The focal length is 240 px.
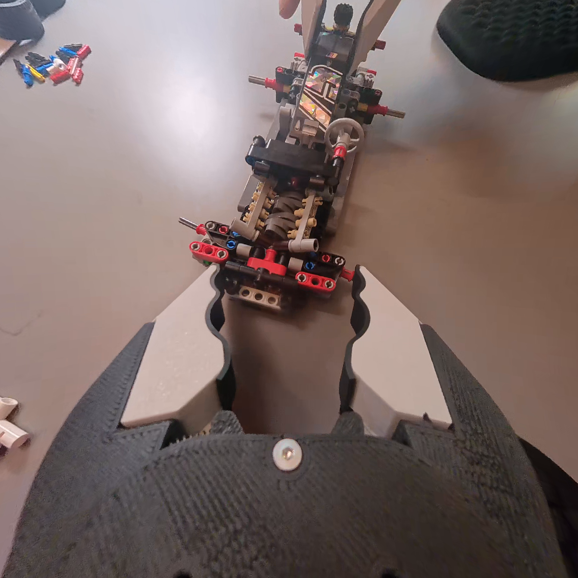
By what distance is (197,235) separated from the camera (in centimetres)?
17.6

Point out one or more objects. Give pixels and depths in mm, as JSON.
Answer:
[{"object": "long lego car chassis", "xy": [300, 156], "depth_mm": 137}]

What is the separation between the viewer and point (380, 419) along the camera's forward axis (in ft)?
0.21

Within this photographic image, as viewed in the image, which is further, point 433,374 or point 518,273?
point 518,273

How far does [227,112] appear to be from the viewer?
0.712 feet

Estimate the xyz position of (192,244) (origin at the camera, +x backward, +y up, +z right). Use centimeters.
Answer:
(-14.2, 2.6, -5.7)

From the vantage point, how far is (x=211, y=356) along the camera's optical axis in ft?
0.25

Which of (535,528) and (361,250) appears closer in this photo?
(535,528)

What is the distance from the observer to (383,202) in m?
0.19

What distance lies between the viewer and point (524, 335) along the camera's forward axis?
0.527 feet

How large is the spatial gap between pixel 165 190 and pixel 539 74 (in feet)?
1.24

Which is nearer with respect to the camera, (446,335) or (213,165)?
(446,335)

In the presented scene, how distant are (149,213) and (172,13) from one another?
0.25m

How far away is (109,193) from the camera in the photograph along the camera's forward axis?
0.604ft

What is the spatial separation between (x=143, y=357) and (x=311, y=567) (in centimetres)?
6.6

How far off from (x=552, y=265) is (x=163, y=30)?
41.5 cm

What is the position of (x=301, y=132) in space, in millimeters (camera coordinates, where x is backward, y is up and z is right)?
(-150, 97, 8)

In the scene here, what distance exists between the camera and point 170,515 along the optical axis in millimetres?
42
